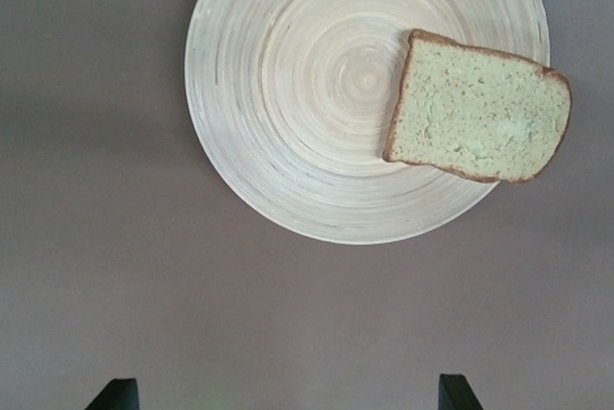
**Question:** With the bread as the reference, is the plate at <312, 1> to its left or right in the image?
**Answer:** left

**Question:** i'm wondering: would 6 in forward take the fingertips past the bread?
**Answer:** no

**Question:** Where is the bread vertically in the frame compared to the plate at <312, 1>, up or down?
**Answer:** down

